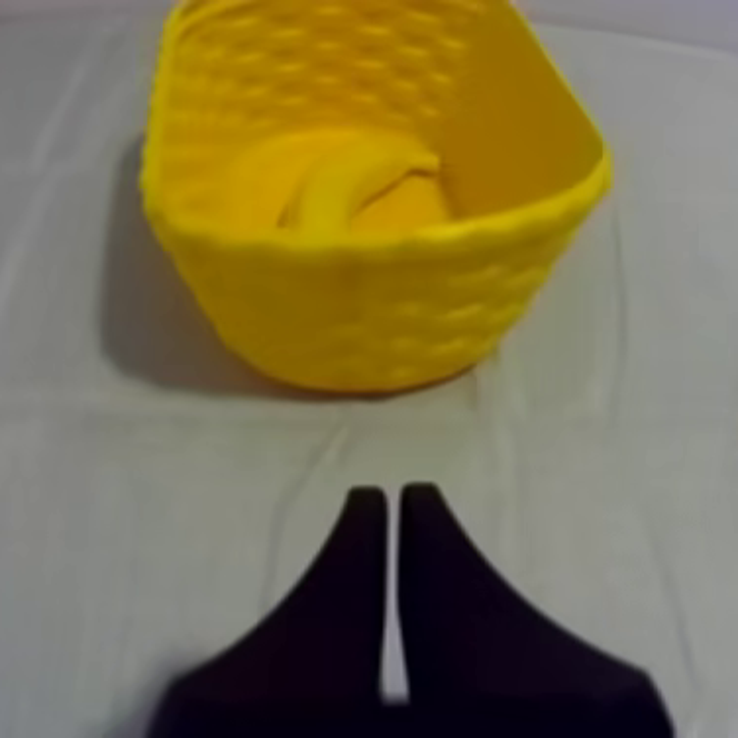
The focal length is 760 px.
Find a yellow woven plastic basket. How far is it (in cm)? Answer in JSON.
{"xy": [371, 295], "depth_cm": 28.7}
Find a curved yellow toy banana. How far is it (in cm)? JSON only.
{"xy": [348, 173], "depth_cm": 44.8}
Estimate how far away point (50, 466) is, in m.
0.336
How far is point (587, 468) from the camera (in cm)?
34.6
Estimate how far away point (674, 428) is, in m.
0.360
